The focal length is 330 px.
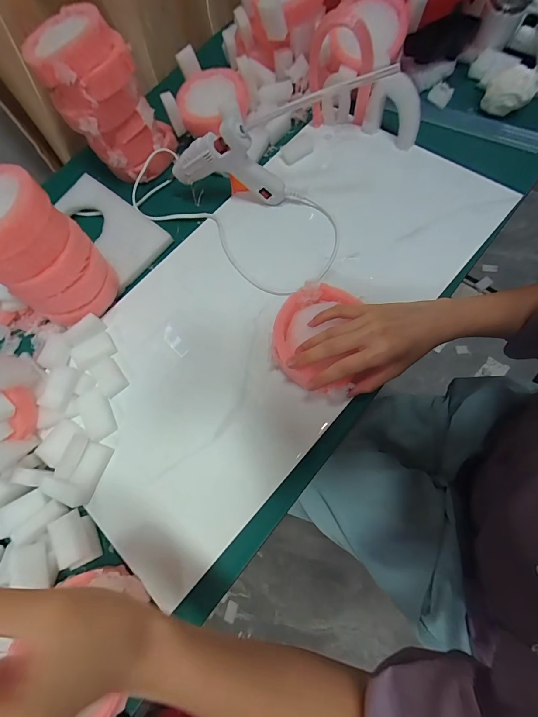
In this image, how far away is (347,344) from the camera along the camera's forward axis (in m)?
0.296

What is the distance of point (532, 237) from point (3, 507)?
155.3cm

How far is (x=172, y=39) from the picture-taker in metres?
0.561

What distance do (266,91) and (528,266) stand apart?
1.104 metres

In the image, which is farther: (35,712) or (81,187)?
(81,187)

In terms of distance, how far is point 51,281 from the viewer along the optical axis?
343 mm

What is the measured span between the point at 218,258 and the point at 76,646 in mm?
380

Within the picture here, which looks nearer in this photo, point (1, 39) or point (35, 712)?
point (35, 712)

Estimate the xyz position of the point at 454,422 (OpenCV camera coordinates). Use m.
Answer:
(0.247, 0.084, 0.443)

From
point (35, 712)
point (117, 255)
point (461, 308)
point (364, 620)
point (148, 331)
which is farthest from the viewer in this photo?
point (364, 620)

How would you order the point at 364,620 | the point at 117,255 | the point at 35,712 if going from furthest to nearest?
1. the point at 364,620
2. the point at 117,255
3. the point at 35,712

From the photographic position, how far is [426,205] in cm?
41.7

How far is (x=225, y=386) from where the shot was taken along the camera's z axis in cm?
37.6

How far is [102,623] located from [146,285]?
348 mm

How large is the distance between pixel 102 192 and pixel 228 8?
0.523 meters

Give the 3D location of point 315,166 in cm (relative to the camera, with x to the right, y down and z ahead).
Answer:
(6.3, -26.3, 45.5)

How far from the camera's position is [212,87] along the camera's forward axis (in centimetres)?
45.7

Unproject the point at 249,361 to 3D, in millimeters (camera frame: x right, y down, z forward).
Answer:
(-22, 4, 383)

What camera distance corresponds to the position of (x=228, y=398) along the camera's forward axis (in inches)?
14.62

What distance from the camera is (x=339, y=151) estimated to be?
0.455m

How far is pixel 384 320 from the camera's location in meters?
0.296

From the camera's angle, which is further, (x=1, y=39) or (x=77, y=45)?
(x=1, y=39)

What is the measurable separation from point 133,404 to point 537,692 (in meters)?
0.384
